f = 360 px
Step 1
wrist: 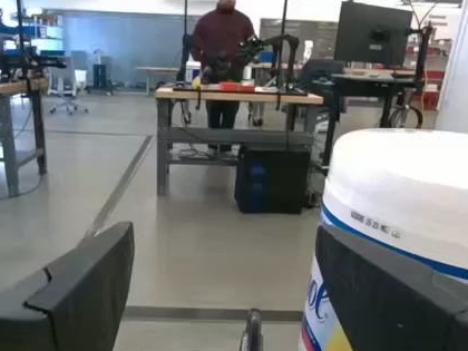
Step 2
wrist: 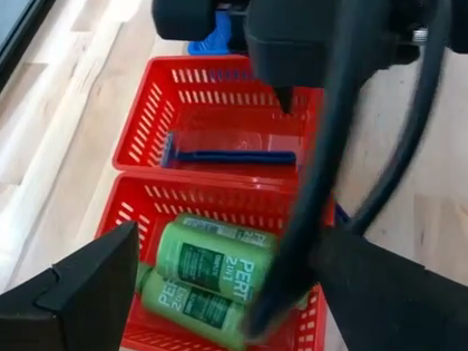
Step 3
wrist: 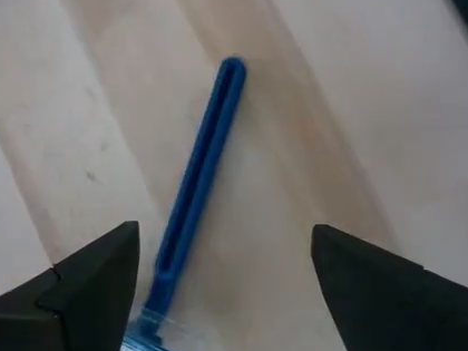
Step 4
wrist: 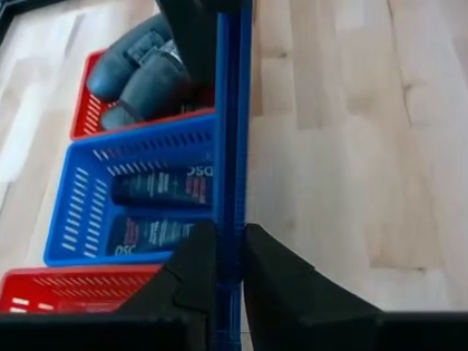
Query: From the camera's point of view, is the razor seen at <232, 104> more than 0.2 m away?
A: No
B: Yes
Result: A
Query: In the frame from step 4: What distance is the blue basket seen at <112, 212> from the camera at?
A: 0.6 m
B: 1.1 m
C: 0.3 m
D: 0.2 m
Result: C
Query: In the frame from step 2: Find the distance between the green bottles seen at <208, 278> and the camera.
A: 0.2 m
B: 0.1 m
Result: A
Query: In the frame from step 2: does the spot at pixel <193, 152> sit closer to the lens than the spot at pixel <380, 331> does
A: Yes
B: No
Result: B
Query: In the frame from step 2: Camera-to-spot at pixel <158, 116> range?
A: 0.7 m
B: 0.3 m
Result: B
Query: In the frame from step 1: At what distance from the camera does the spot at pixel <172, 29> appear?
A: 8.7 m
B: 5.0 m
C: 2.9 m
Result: B
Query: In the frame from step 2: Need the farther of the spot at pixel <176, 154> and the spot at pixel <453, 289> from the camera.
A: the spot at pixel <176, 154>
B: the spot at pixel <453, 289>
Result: A
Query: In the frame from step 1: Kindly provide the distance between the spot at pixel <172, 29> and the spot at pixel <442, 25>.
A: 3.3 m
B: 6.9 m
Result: A
